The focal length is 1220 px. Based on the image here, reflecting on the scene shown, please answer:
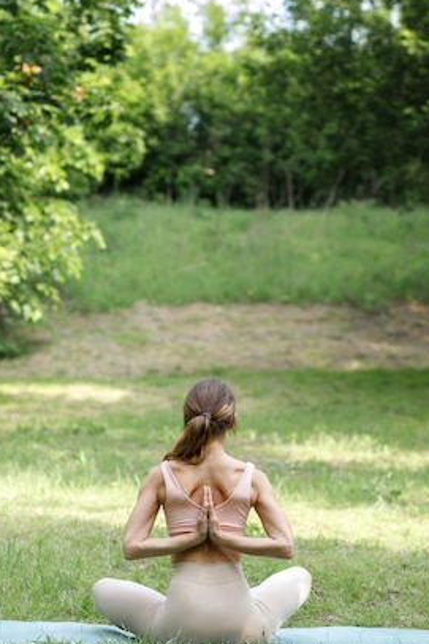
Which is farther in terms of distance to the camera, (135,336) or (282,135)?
(282,135)

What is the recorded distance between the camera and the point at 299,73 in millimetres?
19359

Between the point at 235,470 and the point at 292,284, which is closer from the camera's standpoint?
the point at 235,470

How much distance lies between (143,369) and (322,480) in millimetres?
11218

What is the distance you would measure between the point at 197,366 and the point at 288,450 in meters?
9.31

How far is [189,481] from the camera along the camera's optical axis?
573 cm

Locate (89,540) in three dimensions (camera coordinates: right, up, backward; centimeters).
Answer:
(-85, -149, -834)

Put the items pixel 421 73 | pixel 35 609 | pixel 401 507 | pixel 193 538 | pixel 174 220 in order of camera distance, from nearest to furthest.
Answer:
pixel 193 538, pixel 35 609, pixel 401 507, pixel 421 73, pixel 174 220

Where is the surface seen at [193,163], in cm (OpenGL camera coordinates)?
(-57, 441, -3382)

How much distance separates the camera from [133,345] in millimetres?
23421

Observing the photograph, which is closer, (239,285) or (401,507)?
(401,507)

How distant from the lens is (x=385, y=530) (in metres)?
9.05

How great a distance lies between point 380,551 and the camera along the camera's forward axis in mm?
8336

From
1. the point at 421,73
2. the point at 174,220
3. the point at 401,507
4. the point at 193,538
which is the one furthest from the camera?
the point at 174,220

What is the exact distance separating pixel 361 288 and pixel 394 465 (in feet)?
47.0

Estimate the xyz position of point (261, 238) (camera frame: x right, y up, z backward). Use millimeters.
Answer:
(1110, 1963, -28527)

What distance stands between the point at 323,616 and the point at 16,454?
6.29 metres

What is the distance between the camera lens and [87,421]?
15551mm

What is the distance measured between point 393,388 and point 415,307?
22.1ft

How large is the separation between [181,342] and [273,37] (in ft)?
22.5

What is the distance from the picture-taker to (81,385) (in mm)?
19959

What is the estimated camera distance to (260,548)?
549 cm

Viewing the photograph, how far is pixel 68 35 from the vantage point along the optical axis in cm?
1401
